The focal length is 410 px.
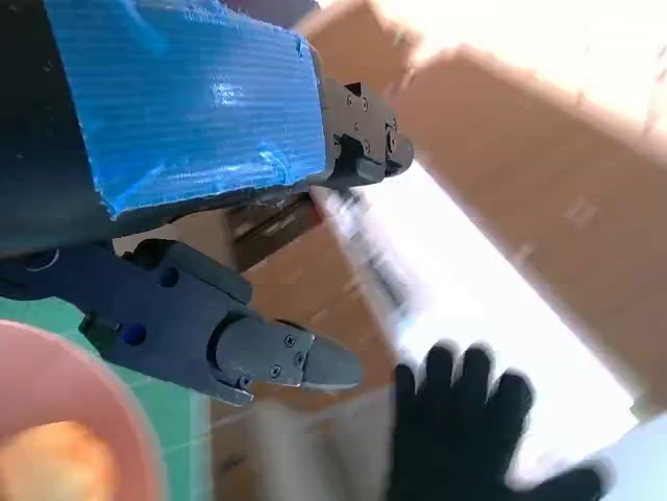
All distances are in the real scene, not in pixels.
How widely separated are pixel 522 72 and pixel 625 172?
137.9 centimetres

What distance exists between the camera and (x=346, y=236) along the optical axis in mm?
2910

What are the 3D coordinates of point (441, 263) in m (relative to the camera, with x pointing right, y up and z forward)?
(0.666, -0.064, 2.497)

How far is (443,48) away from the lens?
3.80 metres

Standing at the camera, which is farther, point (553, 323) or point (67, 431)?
point (553, 323)

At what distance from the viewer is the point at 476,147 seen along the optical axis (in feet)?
8.88

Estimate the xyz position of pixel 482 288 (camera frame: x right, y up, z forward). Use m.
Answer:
(0.804, -0.191, 2.190)

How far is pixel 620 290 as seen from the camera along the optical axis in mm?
1770

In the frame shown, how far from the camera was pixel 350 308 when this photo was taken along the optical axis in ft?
7.47

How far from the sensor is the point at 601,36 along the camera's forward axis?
2614 millimetres

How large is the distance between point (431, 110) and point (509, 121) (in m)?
0.65

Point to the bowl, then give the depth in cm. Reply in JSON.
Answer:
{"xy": [116, 419], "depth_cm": 30.1}

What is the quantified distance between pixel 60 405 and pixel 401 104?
11.433 ft

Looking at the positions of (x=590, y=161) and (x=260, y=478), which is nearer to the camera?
(x=260, y=478)

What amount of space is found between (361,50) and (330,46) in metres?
0.31

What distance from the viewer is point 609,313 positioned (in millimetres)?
1734

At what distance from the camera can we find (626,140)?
90.69 inches
